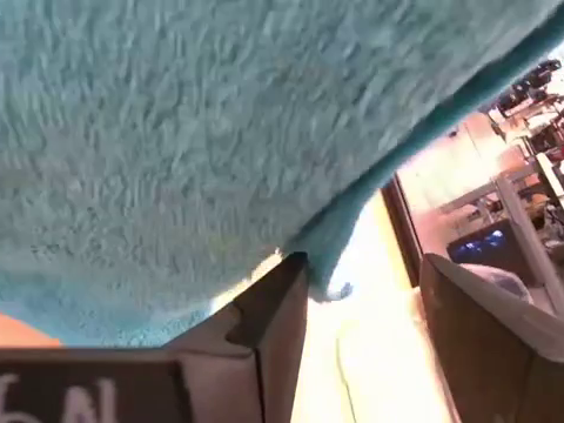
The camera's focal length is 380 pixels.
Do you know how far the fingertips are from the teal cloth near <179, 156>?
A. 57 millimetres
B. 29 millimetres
A
